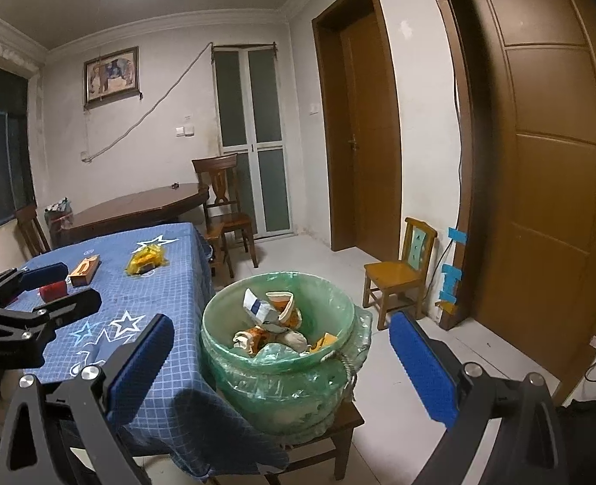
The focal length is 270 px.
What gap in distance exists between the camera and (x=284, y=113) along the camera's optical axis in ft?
7.90

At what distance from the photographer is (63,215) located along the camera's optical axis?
1.67 meters

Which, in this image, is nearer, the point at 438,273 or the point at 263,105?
the point at 438,273

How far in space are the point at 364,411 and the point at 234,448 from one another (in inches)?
29.60

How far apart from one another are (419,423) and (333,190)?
1821mm

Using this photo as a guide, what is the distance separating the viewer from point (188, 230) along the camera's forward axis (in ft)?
2.64

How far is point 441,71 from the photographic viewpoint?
0.90 meters

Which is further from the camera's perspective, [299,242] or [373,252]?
[299,242]

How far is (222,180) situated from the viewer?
2.25 metres

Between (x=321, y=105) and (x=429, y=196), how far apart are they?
128.3cm

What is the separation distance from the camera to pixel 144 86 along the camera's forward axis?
71.15 inches

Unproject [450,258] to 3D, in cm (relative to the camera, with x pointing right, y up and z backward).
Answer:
(75.8, -8.0, -115.4)

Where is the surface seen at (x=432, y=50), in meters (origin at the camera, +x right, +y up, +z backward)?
(0.656, 0.908, -0.886)

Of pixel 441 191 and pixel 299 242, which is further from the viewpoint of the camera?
pixel 299 242

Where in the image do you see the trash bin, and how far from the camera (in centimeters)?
[280,372], 28.9 centimeters

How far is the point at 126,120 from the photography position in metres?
1.85

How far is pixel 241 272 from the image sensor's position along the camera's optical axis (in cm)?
205.7

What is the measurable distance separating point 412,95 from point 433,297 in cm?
107.8
